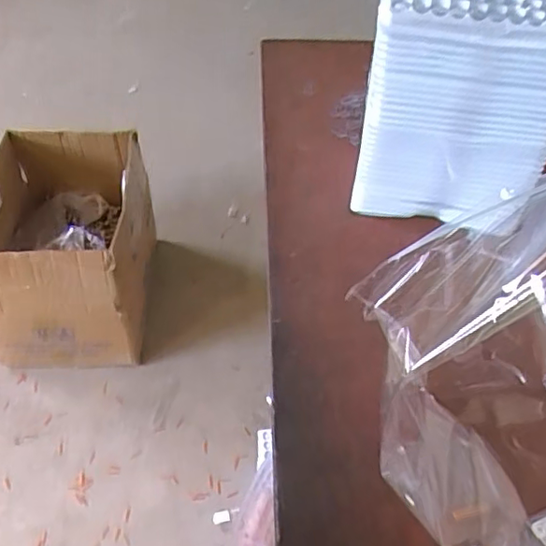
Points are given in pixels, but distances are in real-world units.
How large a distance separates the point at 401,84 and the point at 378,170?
0.073 metres

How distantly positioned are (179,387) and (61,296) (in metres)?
0.297

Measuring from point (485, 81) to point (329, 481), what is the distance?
0.268m

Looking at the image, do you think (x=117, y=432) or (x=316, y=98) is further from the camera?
(x=117, y=432)

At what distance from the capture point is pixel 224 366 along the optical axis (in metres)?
1.221

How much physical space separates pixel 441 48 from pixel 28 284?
0.848 meters

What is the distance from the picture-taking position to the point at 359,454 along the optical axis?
13.68 inches

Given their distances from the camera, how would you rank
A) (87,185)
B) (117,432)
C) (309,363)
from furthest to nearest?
(87,185), (117,432), (309,363)

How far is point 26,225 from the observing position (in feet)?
4.269

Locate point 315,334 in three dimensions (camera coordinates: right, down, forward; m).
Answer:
(0.028, 0.041, 0.399)

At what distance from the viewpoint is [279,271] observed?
0.443 meters

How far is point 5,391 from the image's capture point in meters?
1.197

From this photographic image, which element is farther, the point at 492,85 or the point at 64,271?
the point at 64,271

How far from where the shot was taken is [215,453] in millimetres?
1110

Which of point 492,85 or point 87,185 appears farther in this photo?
point 87,185

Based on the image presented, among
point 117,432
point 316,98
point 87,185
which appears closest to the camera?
point 316,98

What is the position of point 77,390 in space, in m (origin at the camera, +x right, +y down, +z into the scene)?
(-0.386, 0.231, 1.186)

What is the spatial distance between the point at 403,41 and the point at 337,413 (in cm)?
23.6

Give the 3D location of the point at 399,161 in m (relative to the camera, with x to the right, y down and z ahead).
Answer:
(0.093, -0.082, 0.441)

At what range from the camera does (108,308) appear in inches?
41.48

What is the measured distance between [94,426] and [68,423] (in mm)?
52

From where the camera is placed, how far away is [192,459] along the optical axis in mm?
1098

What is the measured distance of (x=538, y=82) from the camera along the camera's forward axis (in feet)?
1.248
